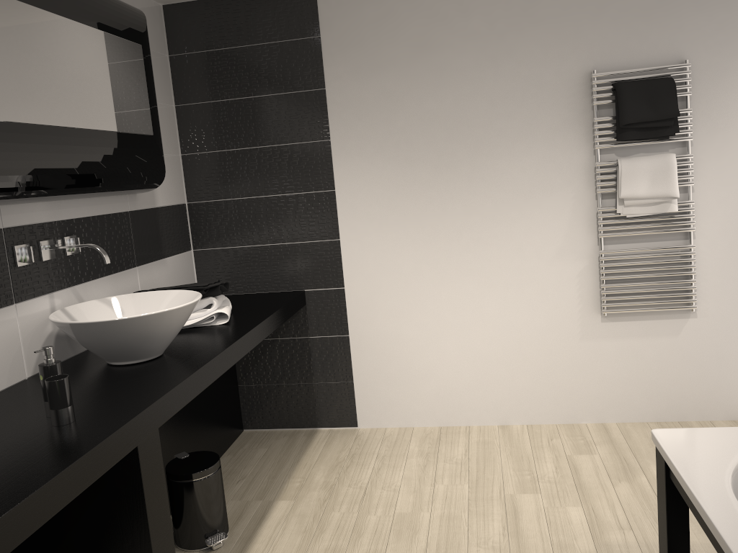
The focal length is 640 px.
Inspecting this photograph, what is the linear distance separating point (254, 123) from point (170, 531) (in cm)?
228

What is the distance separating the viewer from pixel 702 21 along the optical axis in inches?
125

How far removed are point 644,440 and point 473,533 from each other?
122 cm

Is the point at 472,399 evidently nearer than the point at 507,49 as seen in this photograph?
No

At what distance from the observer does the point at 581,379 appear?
3.52 meters

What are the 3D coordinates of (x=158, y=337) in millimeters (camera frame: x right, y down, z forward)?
(-779, 304, 2369)

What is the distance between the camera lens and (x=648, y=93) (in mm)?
3160

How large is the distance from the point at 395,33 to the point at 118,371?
2.21 m

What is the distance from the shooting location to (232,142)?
12.0 feet

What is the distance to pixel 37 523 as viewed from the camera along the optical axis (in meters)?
1.42

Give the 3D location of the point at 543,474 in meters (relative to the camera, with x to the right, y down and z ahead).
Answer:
(0.82, 1.04, 3.03)

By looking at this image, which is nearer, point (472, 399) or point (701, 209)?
point (701, 209)

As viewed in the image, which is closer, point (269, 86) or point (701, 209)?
point (701, 209)

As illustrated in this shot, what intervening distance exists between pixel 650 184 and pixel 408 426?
1.87 m

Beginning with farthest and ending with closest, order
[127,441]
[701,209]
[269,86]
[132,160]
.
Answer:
[269,86], [701,209], [132,160], [127,441]

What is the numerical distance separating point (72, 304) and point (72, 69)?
3.10 feet

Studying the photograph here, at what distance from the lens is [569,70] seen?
10.9 feet

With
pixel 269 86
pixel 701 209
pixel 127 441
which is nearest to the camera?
pixel 127 441

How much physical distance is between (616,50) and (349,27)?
1.40m

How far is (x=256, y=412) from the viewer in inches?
152

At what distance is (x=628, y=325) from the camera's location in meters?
3.44

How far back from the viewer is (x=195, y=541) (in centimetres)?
263

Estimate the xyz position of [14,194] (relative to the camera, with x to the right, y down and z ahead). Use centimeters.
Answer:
(-118, -21, 213)
